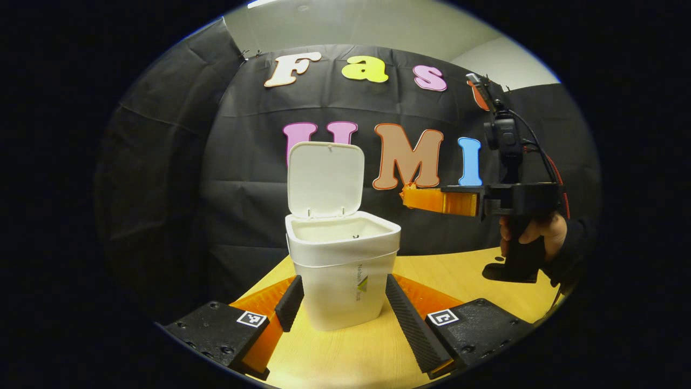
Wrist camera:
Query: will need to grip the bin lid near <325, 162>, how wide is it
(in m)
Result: The bin lid near <325, 162> is roughly 0.187 m across.
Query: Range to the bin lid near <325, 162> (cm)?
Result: The camera sees the bin lid near <325, 162> at a depth of 38.6 cm.
